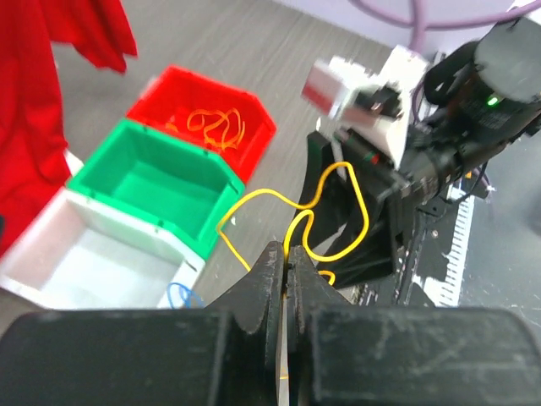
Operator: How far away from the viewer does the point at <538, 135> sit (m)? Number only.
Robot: 0.665
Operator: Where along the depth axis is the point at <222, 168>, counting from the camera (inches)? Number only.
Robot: 19.0
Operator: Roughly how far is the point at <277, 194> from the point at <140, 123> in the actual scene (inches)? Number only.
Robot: 8.4
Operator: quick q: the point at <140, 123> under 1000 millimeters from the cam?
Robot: yes
